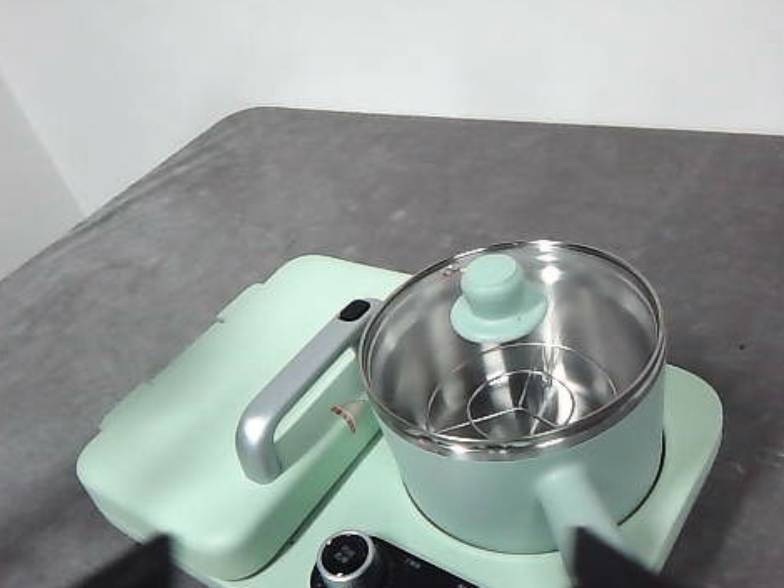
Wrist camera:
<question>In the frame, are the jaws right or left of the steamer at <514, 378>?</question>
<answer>left</answer>
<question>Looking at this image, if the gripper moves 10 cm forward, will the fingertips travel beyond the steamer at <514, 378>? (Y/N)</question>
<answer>N</answer>
